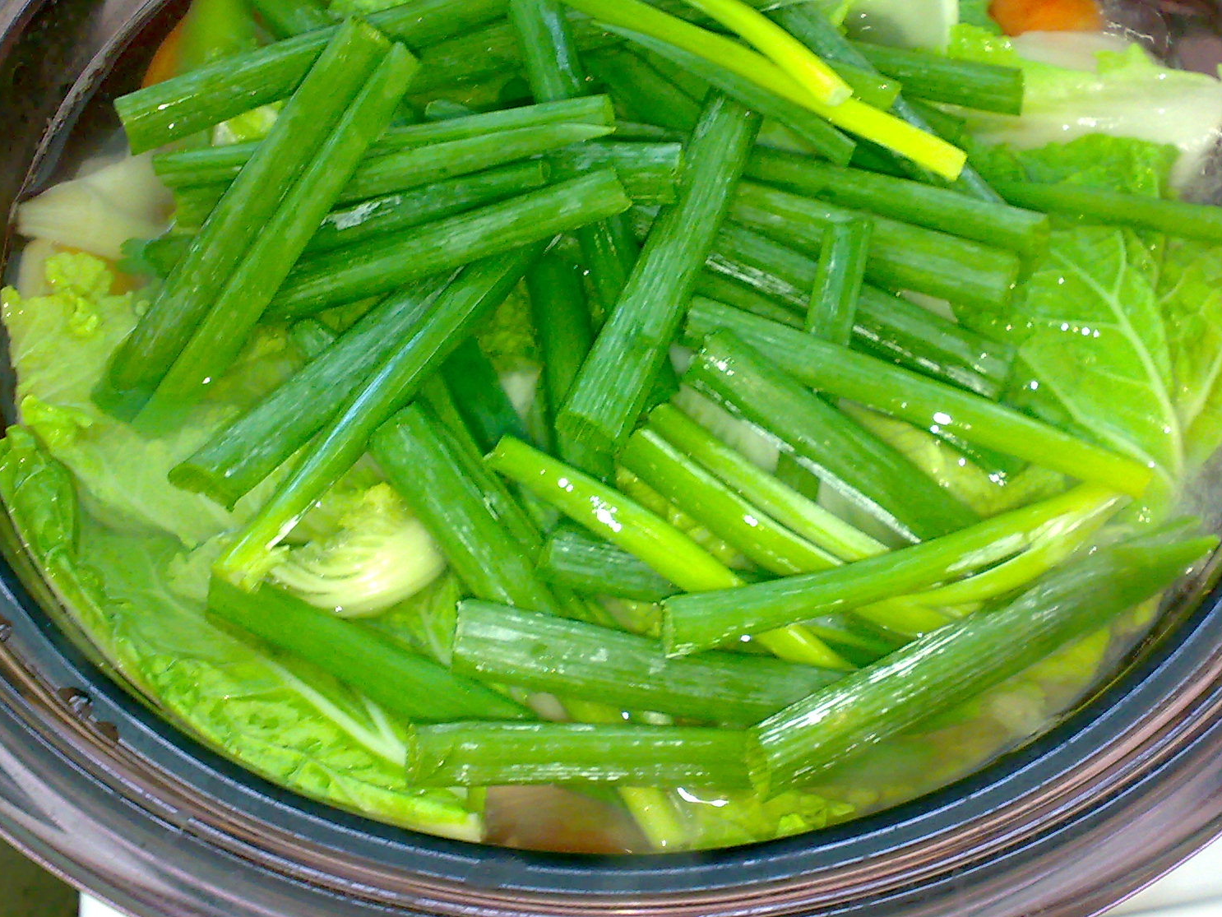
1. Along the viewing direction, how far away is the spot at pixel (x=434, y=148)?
Estimated at 29.1cm.
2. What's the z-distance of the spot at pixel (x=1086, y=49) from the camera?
The depth is 32.1cm.
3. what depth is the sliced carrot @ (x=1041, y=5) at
The sliced carrot @ (x=1041, y=5) sits about 32.8cm away.
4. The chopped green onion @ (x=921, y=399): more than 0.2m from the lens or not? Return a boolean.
True
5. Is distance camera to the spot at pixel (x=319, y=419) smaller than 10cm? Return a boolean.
False
